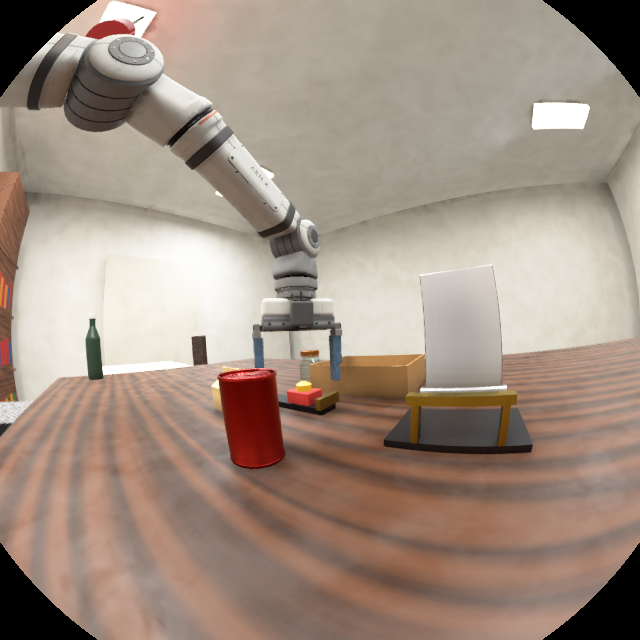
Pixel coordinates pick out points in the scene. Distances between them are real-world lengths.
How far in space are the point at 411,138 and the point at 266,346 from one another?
4.819m

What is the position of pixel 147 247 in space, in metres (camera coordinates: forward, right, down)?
(3.124, -2.946, -1.238)

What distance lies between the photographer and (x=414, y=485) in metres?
0.132

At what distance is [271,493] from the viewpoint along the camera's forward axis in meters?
0.138

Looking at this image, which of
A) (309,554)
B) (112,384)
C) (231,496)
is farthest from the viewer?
(112,384)

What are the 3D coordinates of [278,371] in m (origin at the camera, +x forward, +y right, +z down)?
(0.741, -0.135, 0.167)

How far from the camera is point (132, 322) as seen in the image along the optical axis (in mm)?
2790

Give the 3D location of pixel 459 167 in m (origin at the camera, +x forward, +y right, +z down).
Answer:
(2.672, 2.182, -2.385)

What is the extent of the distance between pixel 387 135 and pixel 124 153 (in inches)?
132.71

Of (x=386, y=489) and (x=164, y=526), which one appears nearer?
(x=164, y=526)

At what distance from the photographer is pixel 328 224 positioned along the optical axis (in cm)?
493.0

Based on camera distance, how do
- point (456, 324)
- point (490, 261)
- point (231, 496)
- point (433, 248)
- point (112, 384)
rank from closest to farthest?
point (231, 496) → point (456, 324) → point (112, 384) → point (490, 261) → point (433, 248)

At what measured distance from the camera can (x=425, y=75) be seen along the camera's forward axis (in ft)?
3.971

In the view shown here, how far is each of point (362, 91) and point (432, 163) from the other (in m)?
1.701

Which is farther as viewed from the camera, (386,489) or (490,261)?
(490,261)

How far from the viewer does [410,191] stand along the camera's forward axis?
3.554 meters

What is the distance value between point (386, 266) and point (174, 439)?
15.833ft

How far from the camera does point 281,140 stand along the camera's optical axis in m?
2.284

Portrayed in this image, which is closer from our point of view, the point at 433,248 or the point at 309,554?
the point at 309,554

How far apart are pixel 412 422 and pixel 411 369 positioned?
19.0 cm

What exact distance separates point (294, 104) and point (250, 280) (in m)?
3.771

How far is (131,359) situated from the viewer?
8.924ft

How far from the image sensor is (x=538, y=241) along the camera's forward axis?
274.2cm
